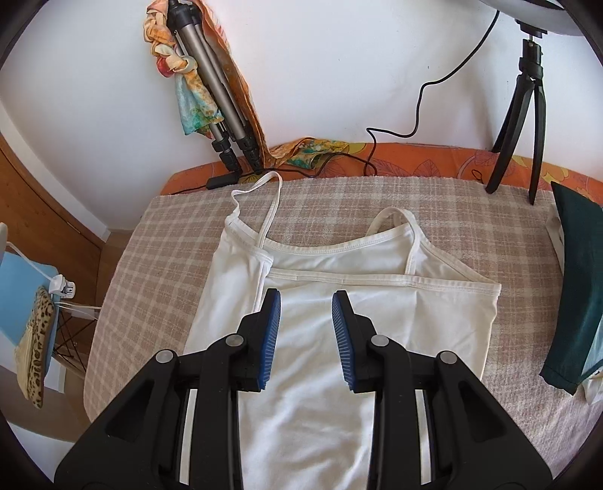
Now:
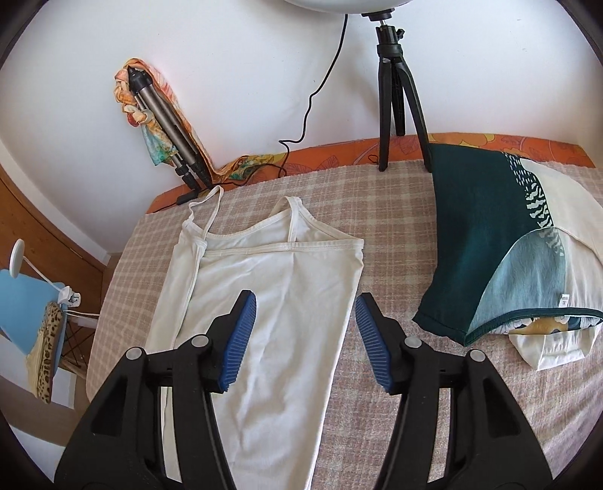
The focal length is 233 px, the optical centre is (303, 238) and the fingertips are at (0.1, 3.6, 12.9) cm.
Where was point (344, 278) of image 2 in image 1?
[477, 329]
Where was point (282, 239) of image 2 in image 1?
[395, 268]
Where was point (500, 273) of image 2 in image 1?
[599, 329]
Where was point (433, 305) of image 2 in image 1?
[559, 360]
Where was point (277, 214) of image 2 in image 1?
[387, 232]
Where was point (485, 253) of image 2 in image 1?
[595, 309]
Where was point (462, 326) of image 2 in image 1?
[576, 378]
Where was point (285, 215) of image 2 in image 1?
[398, 235]
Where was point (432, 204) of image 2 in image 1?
[542, 245]
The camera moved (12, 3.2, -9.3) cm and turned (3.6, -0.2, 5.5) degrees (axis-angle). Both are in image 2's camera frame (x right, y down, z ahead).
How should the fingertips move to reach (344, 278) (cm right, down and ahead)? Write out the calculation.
Match in image 1: (477, 329)
Lens distortion: too large to triangulate
Depth by eye ≈ 24.6 cm
Right of the camera ≈ 4.5 cm
Down from the camera ≈ 4.4 cm
Offset = (right, down, depth) - fingertips = (4.5, 4.4, 24.6) - (0.1, 3.6, 12.9) = (4.4, 0.8, 11.7) cm
Between the fingers? no
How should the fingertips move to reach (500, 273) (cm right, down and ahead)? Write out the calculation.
Match in image 1: (599, 329)
Lens distortion: too large to triangulate
Depth by eye ≈ 14.0 cm
Right of the camera ≈ 16.4 cm
Down from the camera ≈ 2.9 cm
Offset = (right, down, depth) - fingertips = (16.4, 2.9, 14.0) - (0.1, 3.6, 12.9) = (16.3, -0.7, 1.1) cm
Between the fingers? no
